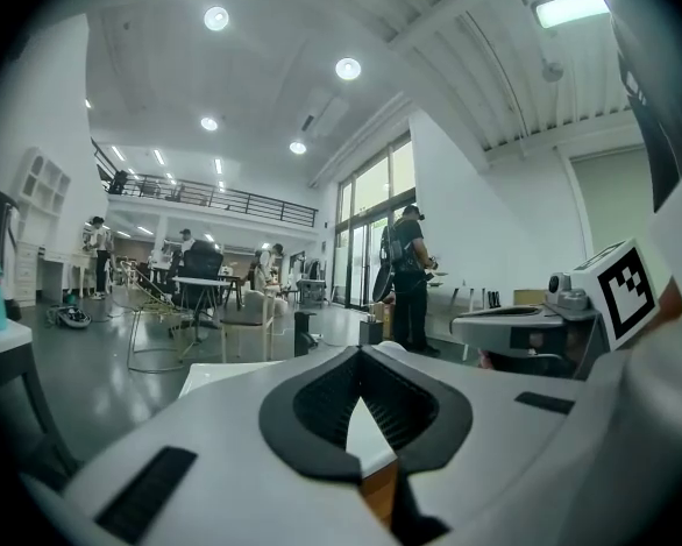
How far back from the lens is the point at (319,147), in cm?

497.6 cm.

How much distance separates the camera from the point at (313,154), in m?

5.298 m.

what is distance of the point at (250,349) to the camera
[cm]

165.2 cm.

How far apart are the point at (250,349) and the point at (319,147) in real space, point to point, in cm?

592.2 cm.

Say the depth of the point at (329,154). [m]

5.260 m.

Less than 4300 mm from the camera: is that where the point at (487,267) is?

Yes.

